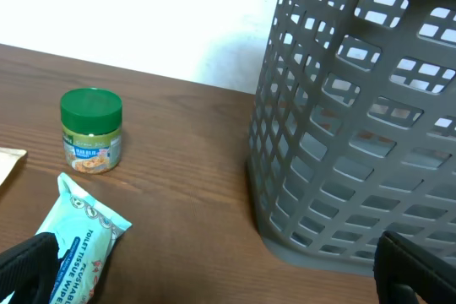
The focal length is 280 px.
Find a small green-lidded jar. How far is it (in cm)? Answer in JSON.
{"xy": [91, 105], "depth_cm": 29.6}
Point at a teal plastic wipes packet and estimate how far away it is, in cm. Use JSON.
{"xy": [87, 226], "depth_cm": 22.4}
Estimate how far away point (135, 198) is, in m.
0.317
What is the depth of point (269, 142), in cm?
28.2
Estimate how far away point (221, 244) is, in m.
0.290
